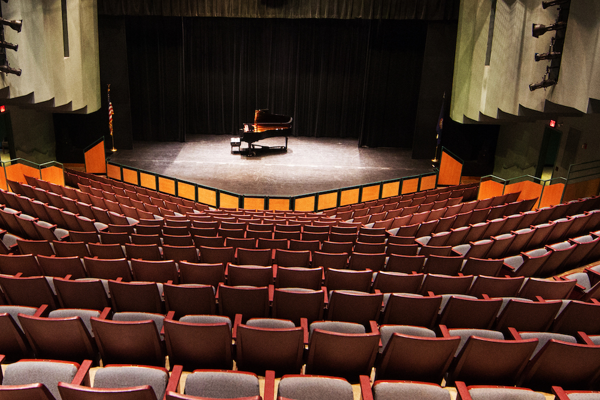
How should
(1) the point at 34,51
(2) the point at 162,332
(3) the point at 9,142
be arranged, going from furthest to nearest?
(3) the point at 9,142
(1) the point at 34,51
(2) the point at 162,332

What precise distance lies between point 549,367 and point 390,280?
160cm

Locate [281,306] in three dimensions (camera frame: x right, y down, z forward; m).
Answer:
(-0.18, 0.86, 4.13)

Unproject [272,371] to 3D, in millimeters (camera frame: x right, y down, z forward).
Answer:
(-183, 977, 2899)

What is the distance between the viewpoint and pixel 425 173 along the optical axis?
1505cm

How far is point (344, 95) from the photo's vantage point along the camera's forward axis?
714 inches

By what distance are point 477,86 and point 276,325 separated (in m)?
11.0

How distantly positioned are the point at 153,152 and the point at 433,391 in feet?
46.4

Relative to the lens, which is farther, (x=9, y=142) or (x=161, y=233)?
(x=9, y=142)

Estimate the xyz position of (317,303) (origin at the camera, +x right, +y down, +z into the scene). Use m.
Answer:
(0.10, 0.82, 4.10)

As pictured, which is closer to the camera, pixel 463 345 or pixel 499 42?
pixel 463 345

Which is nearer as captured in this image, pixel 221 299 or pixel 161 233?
pixel 221 299

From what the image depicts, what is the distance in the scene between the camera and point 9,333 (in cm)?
315

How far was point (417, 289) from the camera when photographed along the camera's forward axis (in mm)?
4798

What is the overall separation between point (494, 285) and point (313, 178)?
9212 millimetres

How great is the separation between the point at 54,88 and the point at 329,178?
7.38 metres

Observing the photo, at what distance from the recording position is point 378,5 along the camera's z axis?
564 inches

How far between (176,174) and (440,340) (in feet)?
37.2

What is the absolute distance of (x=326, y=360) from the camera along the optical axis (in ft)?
10.9

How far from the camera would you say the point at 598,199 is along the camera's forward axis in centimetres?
979

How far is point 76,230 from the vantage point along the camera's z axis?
6665 mm

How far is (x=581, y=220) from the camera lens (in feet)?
25.9

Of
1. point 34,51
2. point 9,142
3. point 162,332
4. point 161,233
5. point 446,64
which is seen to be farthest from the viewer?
point 446,64
